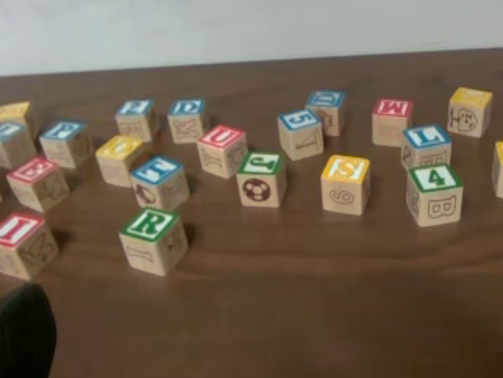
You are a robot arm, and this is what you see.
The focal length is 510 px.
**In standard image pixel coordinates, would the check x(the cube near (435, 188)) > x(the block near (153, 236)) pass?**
Yes.

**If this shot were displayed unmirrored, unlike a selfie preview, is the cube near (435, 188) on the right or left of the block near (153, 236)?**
Right.

